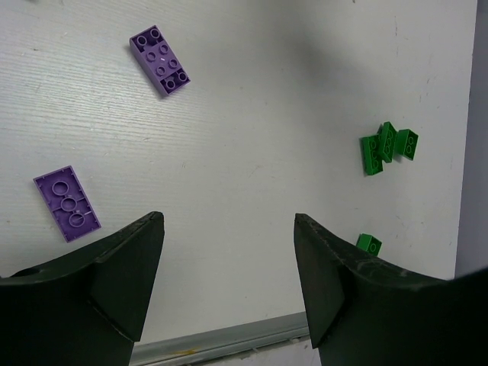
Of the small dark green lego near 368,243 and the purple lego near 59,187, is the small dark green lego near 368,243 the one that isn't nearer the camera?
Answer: yes
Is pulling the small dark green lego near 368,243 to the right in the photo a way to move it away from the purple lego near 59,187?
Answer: yes
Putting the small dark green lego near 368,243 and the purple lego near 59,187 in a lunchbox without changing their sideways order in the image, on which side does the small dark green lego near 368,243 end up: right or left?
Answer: right
